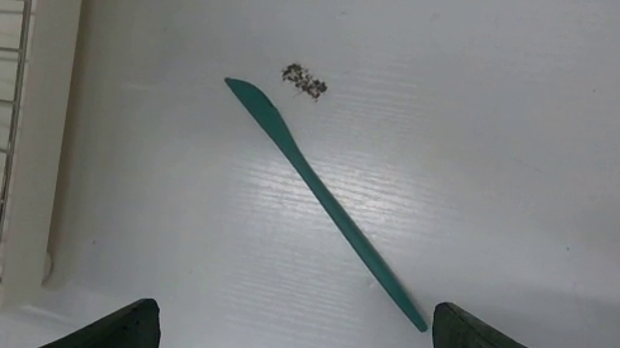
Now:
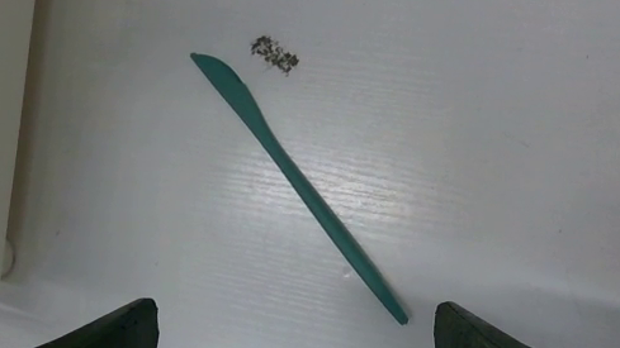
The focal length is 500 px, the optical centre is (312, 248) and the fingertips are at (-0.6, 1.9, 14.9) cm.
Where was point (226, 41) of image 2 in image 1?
[259, 67]
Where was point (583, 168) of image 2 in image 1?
[589, 192]
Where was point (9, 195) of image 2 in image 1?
[51, 207]
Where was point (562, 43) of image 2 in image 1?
[571, 78]
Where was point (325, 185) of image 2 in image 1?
[351, 202]
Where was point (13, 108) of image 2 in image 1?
[57, 125]
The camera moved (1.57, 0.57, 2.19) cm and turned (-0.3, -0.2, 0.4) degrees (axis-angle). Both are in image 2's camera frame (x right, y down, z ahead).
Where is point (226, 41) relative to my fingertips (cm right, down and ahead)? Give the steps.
Match in image 1: (259, 67)
Lens distortion: small
With the camera's turn undone = (259, 67) rotated by (0.3, 0.2, -0.4) degrees = (259, 64)
Disparity in x = 259 − 226 = 33 px
Pixels from centre = 259 − 312 = -53 px
Depth = (focal length × move right − pixels from centre × move ahead) ÷ disparity = (500 × 1.57 − (-53) × 2.19) ÷ 33 = (785 − (-116.07)) ÷ 33 = 901.07 ÷ 33 = 27.3 cm
Right of the camera = (x − centre x) × depth ÷ focal length = (226 − 312) × 27.3 ÷ 500 = -4.7 cm
Down from the camera = (y − centre y) × depth ÷ focal length = (41 − 248) × 27.3 ÷ 500 = -11.3 cm
Offset = (right, down, depth) − fingertips = (-4.7, -11.3, 27.3) − (-0.6, 1.9, 14.9) = (-4.1, -13.2, 12.4) cm
Between the fingers? no
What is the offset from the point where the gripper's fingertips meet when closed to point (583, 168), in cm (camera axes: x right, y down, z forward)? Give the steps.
Match in image 1: (589, 192)
Lens distortion: small
With the camera's turn undone = (589, 192) rotated by (0.3, 0.2, -0.4) degrees = (591, 187)
Disparity in y = 187 − 168 = 19 px
Pixels from centre = 187 − 248 = -61 px
Depth = (focal length × move down − pixels from centre × move ahead) ÷ disparity = (500 × 0.57 − (-61) × 2.19) ÷ 19 = (285 − (-133.59)) ÷ 19 = 418.59 ÷ 19 = 22.0 cm
Right of the camera = (x − centre x) × depth ÷ focal length = (583 − 312) × 22.0 ÷ 500 = 11.9 cm
Down from the camera = (y − centre y) × depth ÷ focal length = (168 − 248) × 22.0 ÷ 500 = -3.5 cm
Offset = (right, down, depth) − fingertips = (11.9, -3.5, 22.0) − (-0.6, 1.9, 14.9) = (12.5, -5.4, 7.1) cm
Between the fingers? no
